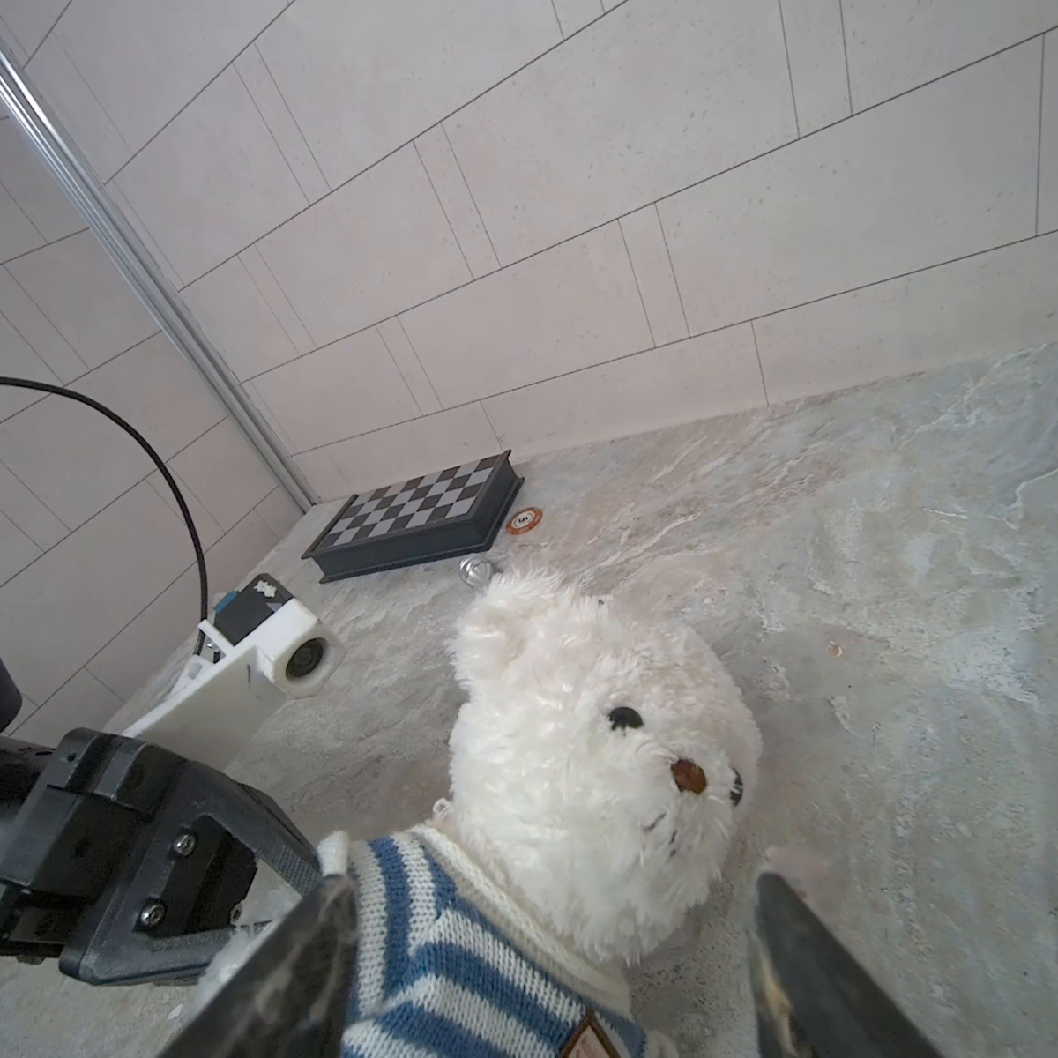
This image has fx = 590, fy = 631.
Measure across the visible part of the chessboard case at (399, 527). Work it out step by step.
Actual size ~ 26.3 cm
Edge pixels: (302, 556), (516, 494)
Apparent size = sqrt((516 - 302)**2 + (556 - 494)**2) = 223 px
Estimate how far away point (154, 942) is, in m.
0.194
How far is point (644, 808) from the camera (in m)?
0.173
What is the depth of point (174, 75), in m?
0.642
